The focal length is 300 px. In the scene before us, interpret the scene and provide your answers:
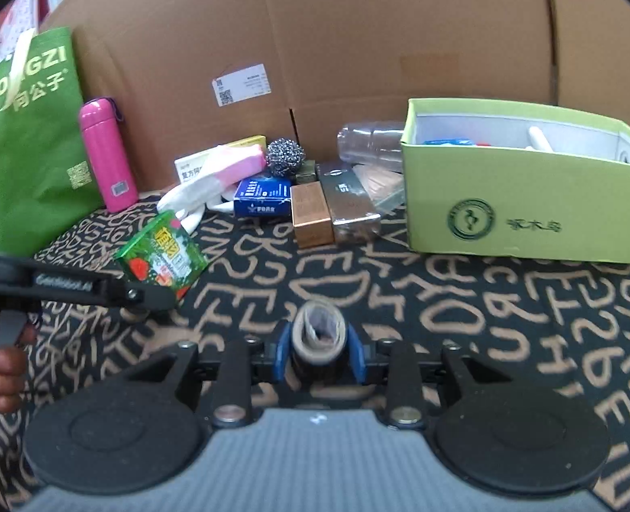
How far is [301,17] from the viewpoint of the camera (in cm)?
26.8

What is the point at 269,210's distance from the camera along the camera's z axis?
0.29 m

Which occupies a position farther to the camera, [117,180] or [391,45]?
[117,180]

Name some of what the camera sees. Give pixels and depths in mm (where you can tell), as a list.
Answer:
- steel scourer [285, 154]: 329 mm
- brown roll [319, 336]
- cardboard wall [357, 53]: 285 mm
- green bag [34, 133]
- pink bottle [107, 154]: 387 mm
- blue box [262, 198]: 294 mm

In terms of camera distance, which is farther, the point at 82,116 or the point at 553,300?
the point at 82,116

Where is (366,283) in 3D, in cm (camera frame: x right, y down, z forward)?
(3.7, 1.9, 21.3)

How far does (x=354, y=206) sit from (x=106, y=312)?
0.25m

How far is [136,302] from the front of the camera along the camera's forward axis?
16.7cm

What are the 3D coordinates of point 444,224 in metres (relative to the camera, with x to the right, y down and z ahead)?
(0.094, -0.023, 0.204)

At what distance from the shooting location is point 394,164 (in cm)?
32.4

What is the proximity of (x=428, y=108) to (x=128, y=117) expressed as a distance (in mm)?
458

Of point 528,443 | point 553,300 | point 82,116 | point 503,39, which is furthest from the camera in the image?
point 82,116

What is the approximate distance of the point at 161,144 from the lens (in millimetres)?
422

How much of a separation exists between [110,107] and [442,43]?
0.49m

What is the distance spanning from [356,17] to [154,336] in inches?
14.56

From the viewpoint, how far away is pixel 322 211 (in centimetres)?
25.7

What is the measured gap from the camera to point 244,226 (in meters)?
0.31

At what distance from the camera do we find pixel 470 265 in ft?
0.68
